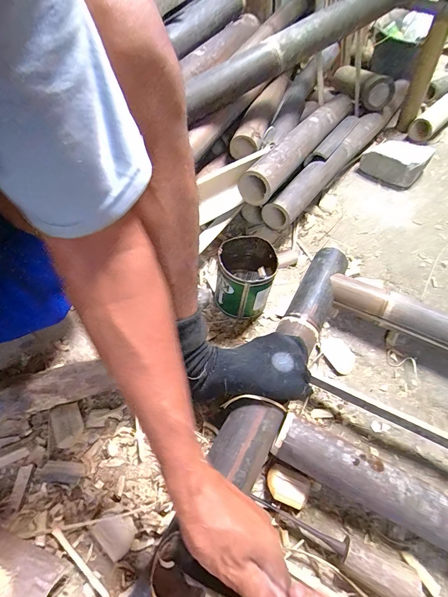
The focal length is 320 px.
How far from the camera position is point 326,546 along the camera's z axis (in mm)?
394

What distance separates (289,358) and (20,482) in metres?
0.40

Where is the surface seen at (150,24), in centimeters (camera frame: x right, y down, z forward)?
(-5.6, -20.8, 24.1)

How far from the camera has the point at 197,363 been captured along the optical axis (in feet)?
1.37

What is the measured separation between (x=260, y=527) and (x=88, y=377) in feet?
1.03

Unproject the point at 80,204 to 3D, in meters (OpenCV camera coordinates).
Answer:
(-0.098, -0.064, 0.217)

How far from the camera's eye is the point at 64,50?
0.543 ft

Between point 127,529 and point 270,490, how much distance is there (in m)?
0.18

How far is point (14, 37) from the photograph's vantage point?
0.15 m

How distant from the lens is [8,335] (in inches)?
15.85

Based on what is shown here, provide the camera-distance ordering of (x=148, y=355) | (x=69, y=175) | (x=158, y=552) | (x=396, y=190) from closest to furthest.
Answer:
(x=69, y=175) → (x=148, y=355) → (x=158, y=552) → (x=396, y=190)

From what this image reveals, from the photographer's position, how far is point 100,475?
0.44 metres

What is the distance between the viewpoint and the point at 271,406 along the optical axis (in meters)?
0.42

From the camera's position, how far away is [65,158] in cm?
19.3

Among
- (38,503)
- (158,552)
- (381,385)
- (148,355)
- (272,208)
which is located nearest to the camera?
(148,355)

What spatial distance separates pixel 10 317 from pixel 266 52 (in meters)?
0.70

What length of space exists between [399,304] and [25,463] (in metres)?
0.62

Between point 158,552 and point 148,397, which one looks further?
point 158,552

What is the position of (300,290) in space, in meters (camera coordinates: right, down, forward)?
(0.135, -0.013, 0.561)

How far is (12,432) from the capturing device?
18.56 inches

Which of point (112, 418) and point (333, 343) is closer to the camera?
point (112, 418)

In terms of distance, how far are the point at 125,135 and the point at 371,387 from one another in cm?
49.9
